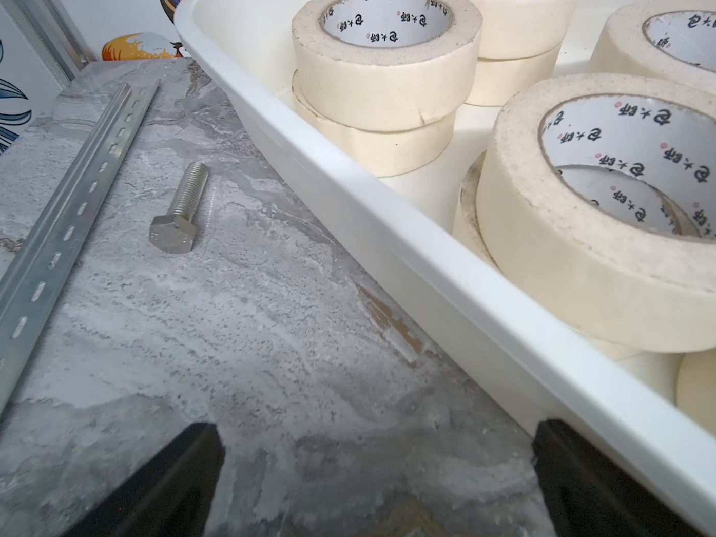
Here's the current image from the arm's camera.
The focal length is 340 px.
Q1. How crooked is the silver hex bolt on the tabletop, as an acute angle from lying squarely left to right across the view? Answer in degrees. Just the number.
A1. 87

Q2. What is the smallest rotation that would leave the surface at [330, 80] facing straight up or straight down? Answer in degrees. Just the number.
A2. 90

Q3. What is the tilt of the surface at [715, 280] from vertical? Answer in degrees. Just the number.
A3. 86

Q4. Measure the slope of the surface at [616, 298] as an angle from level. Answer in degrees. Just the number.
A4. 87

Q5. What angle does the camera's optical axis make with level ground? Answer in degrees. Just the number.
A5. 54

